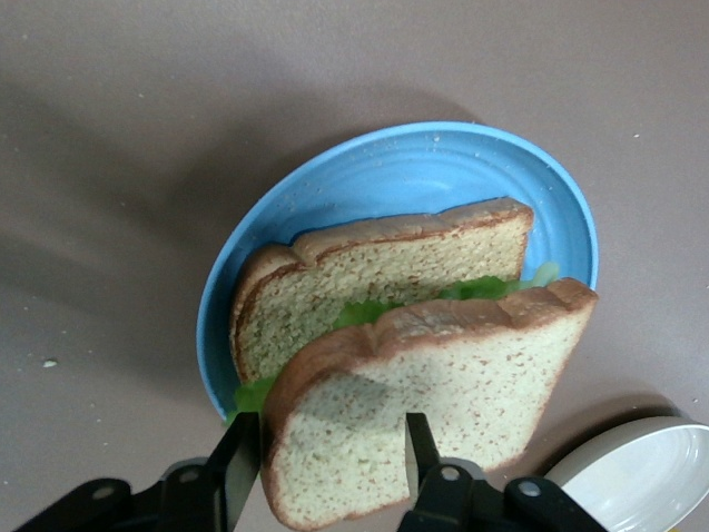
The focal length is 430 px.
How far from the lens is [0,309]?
0.179m

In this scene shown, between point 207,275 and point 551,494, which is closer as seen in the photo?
point 551,494

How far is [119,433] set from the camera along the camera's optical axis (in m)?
0.224

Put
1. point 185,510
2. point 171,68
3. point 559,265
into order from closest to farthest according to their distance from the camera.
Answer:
point 185,510
point 171,68
point 559,265

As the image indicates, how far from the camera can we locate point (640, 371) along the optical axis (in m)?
0.316

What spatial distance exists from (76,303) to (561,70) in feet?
0.771

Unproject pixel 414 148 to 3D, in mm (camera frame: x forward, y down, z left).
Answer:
(180, -49, -25)

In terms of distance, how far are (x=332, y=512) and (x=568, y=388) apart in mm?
203

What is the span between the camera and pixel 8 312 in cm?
18.0

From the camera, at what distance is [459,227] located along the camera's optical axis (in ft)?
0.616

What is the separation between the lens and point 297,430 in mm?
153

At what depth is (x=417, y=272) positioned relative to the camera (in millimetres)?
194

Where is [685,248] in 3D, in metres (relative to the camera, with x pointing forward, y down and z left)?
(0.264, -0.011, -0.206)

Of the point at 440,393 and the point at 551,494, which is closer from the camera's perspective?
the point at 551,494

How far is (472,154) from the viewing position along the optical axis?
186 mm

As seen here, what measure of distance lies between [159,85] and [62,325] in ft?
0.371

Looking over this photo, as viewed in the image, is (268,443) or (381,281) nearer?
(268,443)

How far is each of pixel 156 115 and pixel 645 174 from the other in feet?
0.785

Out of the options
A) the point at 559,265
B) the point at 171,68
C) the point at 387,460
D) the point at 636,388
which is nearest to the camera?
the point at 171,68

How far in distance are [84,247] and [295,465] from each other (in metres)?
0.121

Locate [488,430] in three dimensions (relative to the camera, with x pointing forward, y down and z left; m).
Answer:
(0.194, 0.075, -0.061)

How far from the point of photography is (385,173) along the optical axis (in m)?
0.186

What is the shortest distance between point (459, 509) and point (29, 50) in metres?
0.186
